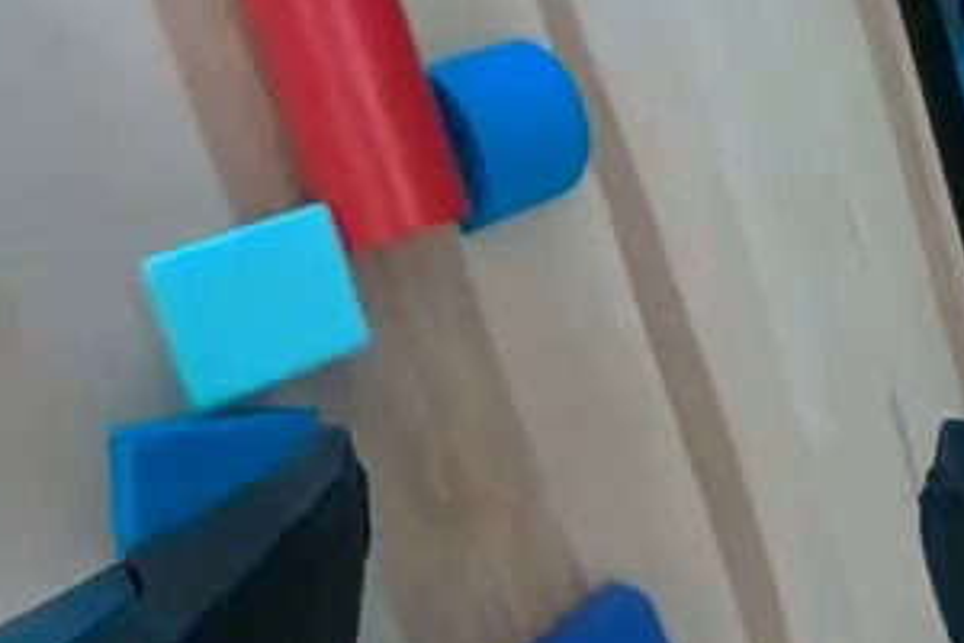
What's the as-the-crow-flies distance from the blue half-round block at (512, 110) to the teal cube at (255, 294)? In m, please. Leave out the unit. 0.069
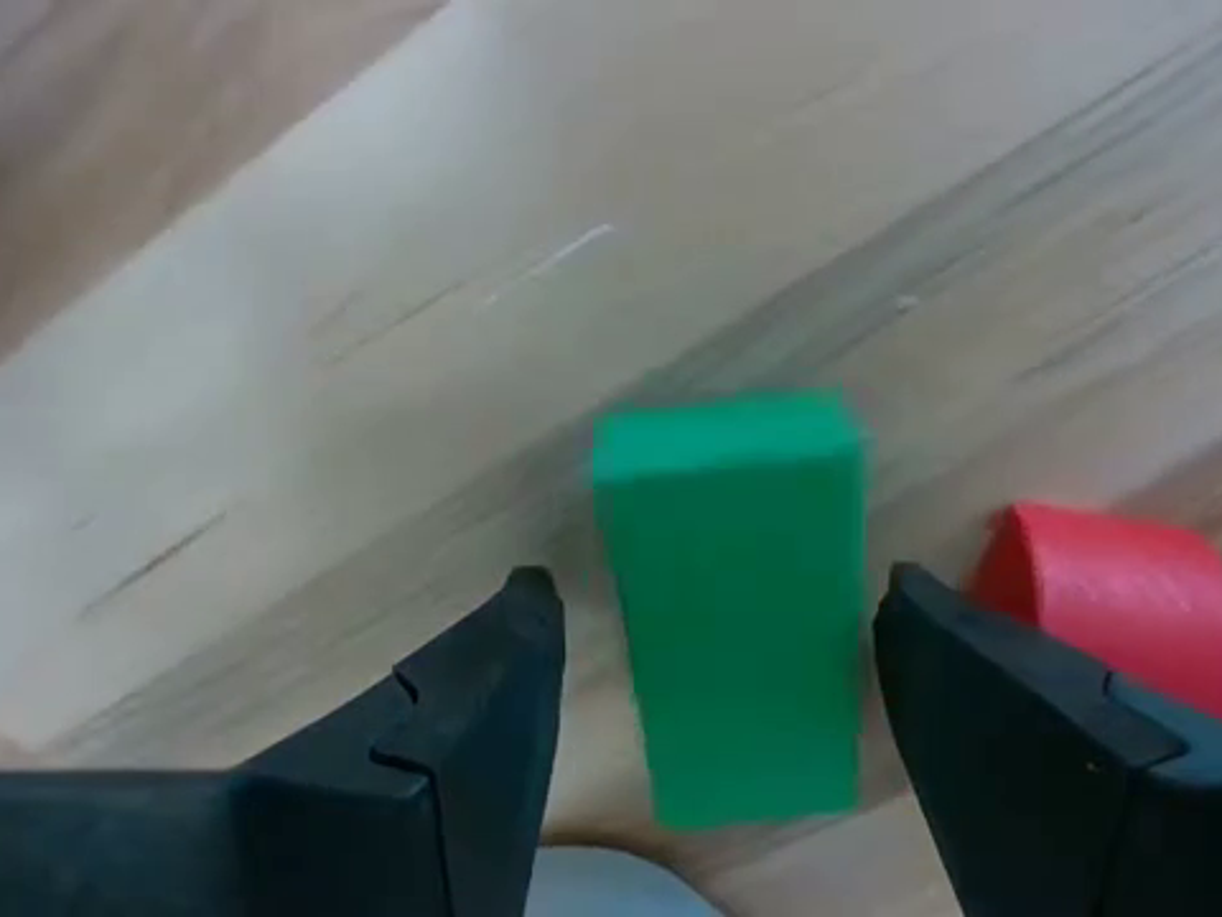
What's the as-the-crow-flies distance from the green block at (731, 475) to the red cylinder at (1123, 584)? In m, please. Leave out the unit. 0.052
